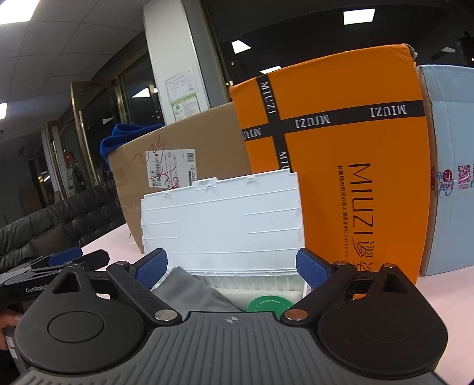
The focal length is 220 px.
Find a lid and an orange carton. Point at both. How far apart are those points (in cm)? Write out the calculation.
Lid: pixel (222, 225), depth ~ 23.8 cm
Orange carton: pixel (341, 166), depth ~ 19.6 cm
Difference across the image ~ 13.2 cm
Depth difference = 23.8 - 19.6 = 4.2 cm
Total distance = sqrt(difference across the image**2 + depth difference**2) = sqrt(13.2**2 + 4.2**2) = 13.9 cm
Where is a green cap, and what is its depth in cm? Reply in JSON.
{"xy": [268, 304], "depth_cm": 19.3}
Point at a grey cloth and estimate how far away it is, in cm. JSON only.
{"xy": [193, 293], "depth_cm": 22.2}
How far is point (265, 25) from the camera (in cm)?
259.3
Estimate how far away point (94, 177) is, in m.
2.321
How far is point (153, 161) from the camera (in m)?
0.422
